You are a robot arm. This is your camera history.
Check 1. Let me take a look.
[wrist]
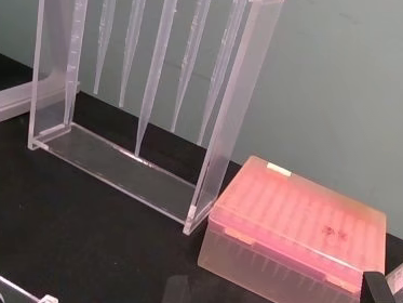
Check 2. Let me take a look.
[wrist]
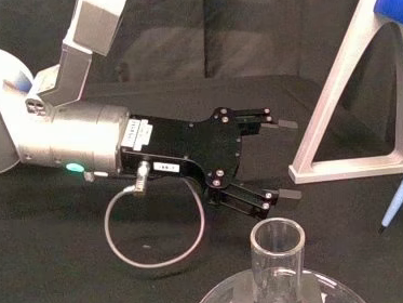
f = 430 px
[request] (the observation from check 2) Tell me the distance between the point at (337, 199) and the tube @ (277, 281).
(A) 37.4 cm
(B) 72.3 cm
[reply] (A)
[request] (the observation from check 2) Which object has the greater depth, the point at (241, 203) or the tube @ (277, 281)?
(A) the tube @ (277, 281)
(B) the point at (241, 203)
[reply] (B)
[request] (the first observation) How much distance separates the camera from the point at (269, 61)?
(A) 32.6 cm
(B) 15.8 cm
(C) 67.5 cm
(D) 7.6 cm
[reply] (C)
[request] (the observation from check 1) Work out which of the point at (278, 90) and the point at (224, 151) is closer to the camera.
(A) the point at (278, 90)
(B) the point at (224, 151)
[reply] (B)
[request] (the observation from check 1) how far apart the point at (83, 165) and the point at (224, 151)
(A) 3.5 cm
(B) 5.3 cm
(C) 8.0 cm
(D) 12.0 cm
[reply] (D)
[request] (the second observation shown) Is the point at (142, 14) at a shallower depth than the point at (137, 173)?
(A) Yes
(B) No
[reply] (B)
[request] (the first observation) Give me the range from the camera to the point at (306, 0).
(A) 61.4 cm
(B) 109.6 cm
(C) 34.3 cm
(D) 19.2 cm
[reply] (A)
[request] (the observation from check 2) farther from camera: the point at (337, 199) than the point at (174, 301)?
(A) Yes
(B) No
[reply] (A)
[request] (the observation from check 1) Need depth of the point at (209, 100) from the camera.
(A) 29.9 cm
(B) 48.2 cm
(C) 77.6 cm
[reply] (A)
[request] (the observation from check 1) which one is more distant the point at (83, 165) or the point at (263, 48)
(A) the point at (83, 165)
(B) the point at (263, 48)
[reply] (A)
